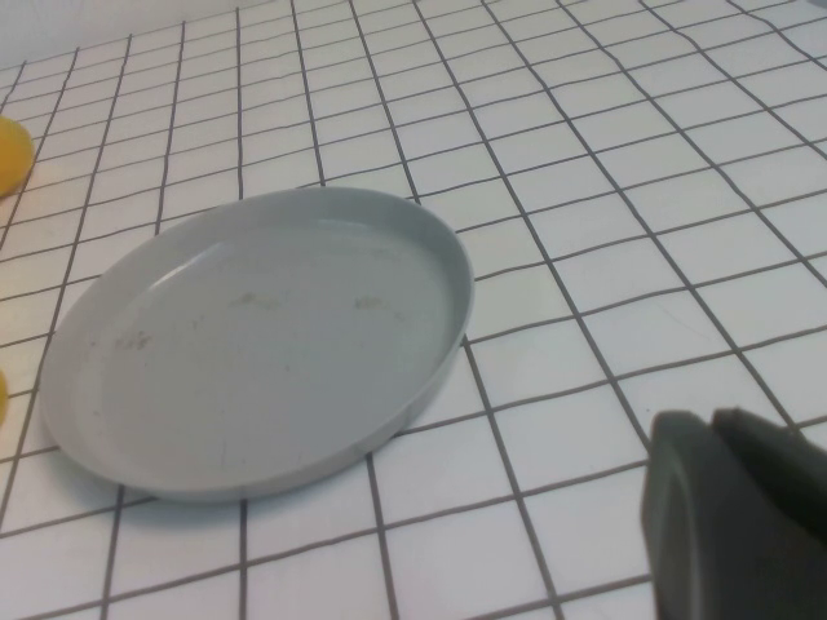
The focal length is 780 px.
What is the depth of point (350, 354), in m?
0.34
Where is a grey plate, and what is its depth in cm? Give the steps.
Pixel: (268, 339)
Edges: (51, 430), (468, 263)
Span in the image = √((468 − 51)² + (430 − 263)²) = 449 px
Physical span ≈ 18.7 cm
Depth = focal length × physical span ÷ span in the image = 780 × 18.7 ÷ 449 = 32.5 cm
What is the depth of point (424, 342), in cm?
33.3
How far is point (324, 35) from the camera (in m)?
0.61
